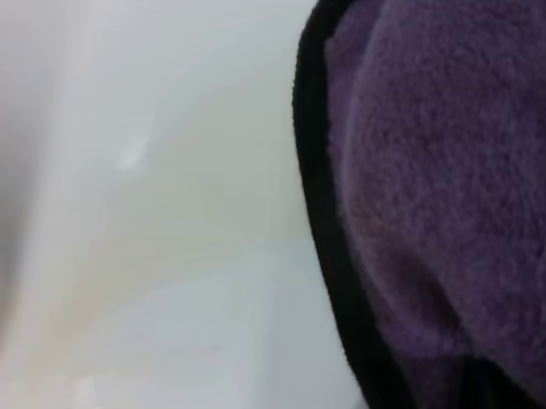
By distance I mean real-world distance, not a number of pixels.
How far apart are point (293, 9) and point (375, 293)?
0.214ft

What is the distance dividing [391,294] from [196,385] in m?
0.053

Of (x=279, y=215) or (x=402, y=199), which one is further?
(x=279, y=215)

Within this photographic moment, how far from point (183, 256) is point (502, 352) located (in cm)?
7.4

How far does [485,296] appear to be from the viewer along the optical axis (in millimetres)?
106

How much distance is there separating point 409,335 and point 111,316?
73 mm

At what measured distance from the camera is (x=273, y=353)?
0.139 metres

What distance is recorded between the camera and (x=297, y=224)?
14.0cm

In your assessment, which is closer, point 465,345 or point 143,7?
point 465,345

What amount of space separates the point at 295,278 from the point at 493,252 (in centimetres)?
4.7

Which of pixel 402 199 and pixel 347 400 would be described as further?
pixel 347 400

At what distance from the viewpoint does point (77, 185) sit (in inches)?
6.07

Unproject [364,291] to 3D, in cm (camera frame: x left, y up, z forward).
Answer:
(-1.9, -1.8, 12.6)

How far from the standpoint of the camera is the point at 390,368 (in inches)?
4.86

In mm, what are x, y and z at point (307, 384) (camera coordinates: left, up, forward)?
(-8, -40, 138)

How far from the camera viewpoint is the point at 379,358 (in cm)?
12.4

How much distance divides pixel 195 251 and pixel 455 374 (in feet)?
0.207

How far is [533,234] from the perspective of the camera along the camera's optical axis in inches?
4.13

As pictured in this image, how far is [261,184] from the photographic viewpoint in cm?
14.1

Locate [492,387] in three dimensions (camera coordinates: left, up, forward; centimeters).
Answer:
(-3.7, -3.1, 10.4)

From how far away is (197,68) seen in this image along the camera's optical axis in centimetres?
14.6
